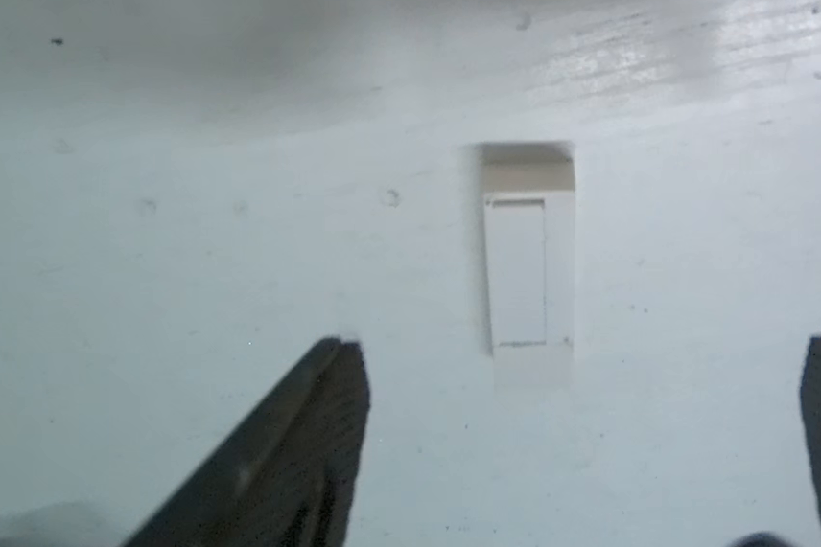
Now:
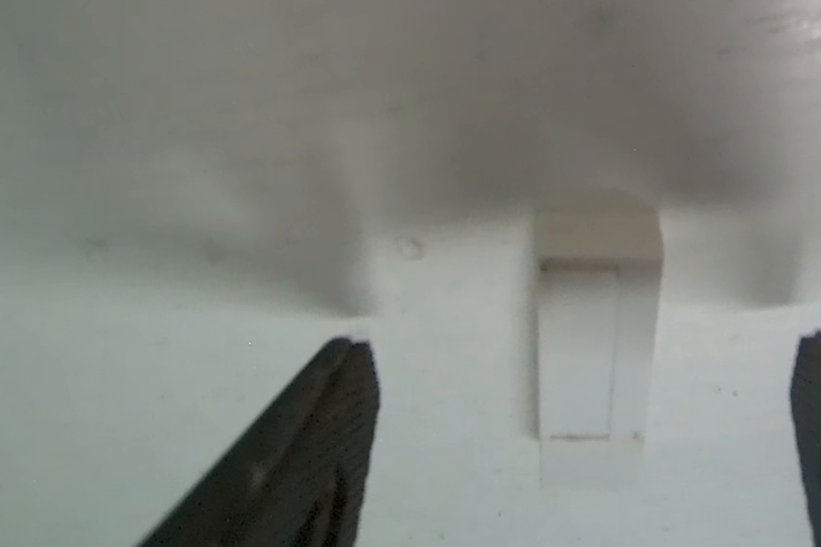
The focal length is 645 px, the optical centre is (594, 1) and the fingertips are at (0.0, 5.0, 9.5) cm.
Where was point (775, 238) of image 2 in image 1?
[661, 178]
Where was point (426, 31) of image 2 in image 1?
[398, 31]
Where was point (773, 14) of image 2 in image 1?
[643, 12]
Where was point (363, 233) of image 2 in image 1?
[352, 186]
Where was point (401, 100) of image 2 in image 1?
[381, 82]
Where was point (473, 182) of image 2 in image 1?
[435, 143]
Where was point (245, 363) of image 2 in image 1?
[259, 300]
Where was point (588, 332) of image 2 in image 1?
[524, 257]
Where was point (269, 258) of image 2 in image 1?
[282, 210]
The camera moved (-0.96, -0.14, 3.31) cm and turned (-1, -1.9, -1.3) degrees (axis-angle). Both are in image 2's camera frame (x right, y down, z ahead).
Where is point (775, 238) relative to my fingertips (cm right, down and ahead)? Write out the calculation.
In image 1: (661, 178)
Lens distortion: small
With the camera's turn undone = (661, 178) rotated by (1, 1.9, 1.3) degrees = (678, 168)
Shift in x = 678 - 775 = -97 px
Pixels from centre = 678 - 594 = 84 px
Depth = (focal length * move right - pixels from centre * move ahead) / shift = (645 * (-0.96) - 84 * 3.31) / (-97) = (-619.2 - 278.04) / (-97) = -897.24 / (-97) = 9.2 cm
Right of the camera: about 2.6 cm
Down from the camera: about 3.2 cm
Offset = (right, down, depth) - fingertips = (2.6, 3.2, 9.2) - (0.0, 5.0, 9.5) = (2.6, -1.8, -0.3) cm
Is that point where the fingertips would close? maybe
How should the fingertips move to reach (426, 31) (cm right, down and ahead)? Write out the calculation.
In image 1: (398, 31)
Lens distortion: small
With the camera's turn undone = (398, 31) rotated by (1, 1.9, 1.3) degrees = (421, 15)
Shift in y = 15 - 31 = -16 px
Pixels from centre = 15 - 1 = 14 px
Depth = (focal length * move down - pixels from centre * move ahead) / shift = (645 * (-0.14) - 14 * 3.31) / (-16) = (-90.3 - 46.34) / (-16) = -136.64 / (-16) = 8.5 cm
Right of the camera = (x - centre x) * depth / focal length = (426 - 594) * 8.5 / 645 = -2.2 cm
Down from the camera = (y - centre y) * depth / focal length = (31 - 1) * 8.5 / 645 = 0.4 cm
Offset = (right, down, depth) - fingertips = (-2.2, 0.4, 8.5) - (0.0, 5.0, 9.5) = (-2.2, -4.6, -1.0) cm
Is that point where the fingertips would close? no
